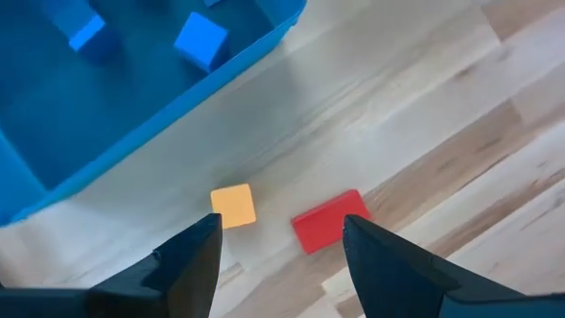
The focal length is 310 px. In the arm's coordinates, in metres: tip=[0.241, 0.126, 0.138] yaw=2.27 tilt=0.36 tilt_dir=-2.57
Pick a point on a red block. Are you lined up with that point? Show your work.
Red block: pixel (331, 220)
Going straight down, the gripper lands at: (264, 199)
Error right in the image ≈ 0.054 m
Error up in the image ≈ -0.017 m
Image right, in the arm's axes = (cos(yaw), sin(yaw)) = (cos(2.27), sin(2.27)) = (-0.644, 0.765)
Image up, in the arm's axes = (-sin(yaw), cos(yaw)) = (-0.765, -0.644)
Move = error right × image right + error up × image up = 0.054 × (-0.644, 0.765) + (-0.017) × (-0.765, -0.644) = (-0.022, 0.052) m
Goal = tip + move = (0.241, 0.126) + (-0.022, 0.052) = (0.219, 0.178) m
Distance to move = √((-0.022)² + 0.052²) = 0.056 m
Lined up (within 0.02 m)? 0.056 ≥ 0.02, so no
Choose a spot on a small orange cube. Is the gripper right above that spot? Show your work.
Small orange cube: pixel (234, 204)
Going straight down, the gripper lands at: (264, 199)
Error right in the image ≈ -0.024 m
Error up in the image ≈ -0.002 m
Image right, in the arm's axes = (cos(yaw), sin(yaw)) = (cos(2.27), sin(2.27)) = (-0.644, 0.765)
Image up, in the arm's axes = (-sin(yaw), cos(yaw)) = (-0.765, -0.644)
Move = error right × image right + error up × image up = -0.024 × (-0.644, 0.765) + (-0.002) × (-0.765, -0.644) = (0.017, -0.017) m
Goal = tip + move = (0.241, 0.126) + (0.017, -0.017) = (0.258, 0.109) m
Distance to move = √(0.017² + (-0.017)²) = 0.024 m
Lined up (within 0.02 m)? 0.024 ≥ 0.02, so no
